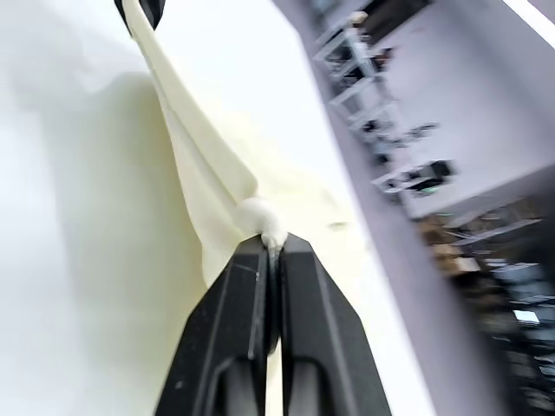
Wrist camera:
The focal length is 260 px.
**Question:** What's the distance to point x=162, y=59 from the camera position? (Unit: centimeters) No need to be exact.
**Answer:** about 12 cm

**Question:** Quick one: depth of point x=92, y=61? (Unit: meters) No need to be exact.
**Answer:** about 0.20 m

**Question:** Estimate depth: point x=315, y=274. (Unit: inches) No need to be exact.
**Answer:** about 3 in

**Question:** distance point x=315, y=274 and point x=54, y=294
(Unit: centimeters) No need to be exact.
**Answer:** about 13 cm

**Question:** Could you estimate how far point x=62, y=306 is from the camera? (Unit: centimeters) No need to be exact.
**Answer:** about 13 cm

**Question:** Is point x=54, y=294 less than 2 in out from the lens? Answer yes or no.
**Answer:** no

